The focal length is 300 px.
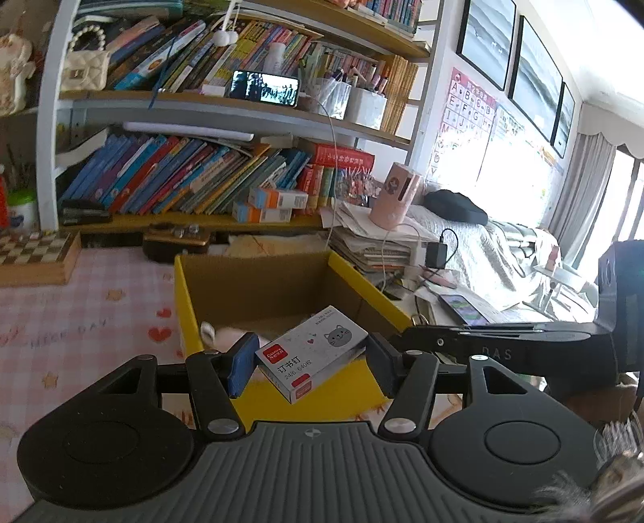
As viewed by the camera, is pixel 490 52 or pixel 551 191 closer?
pixel 490 52

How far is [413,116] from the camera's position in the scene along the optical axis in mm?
830

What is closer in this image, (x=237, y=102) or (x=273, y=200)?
(x=237, y=102)

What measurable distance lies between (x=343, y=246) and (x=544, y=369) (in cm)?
65.0

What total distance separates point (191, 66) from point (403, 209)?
615mm

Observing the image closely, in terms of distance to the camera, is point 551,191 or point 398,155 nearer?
point 398,155

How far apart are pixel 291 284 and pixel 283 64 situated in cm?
52.8

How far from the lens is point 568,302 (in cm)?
174.2

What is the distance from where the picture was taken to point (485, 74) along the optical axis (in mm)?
1143

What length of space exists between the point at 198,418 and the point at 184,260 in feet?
1.063

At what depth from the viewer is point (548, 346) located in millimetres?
112

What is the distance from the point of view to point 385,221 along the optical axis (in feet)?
2.405

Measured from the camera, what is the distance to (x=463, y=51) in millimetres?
1020

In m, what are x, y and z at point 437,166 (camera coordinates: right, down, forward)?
(0.617, -0.496, 1.321)

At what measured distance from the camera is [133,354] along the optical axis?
33.3 cm

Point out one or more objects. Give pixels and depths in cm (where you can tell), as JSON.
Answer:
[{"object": "small white staple box", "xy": [322, 342], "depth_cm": 14.7}, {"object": "open yellow cardboard box", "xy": [182, 306]}, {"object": "pink cup", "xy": [396, 197], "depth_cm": 70.0}]

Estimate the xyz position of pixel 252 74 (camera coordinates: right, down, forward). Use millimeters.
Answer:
(-129, -428, 557)

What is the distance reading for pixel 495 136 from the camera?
1.428 m
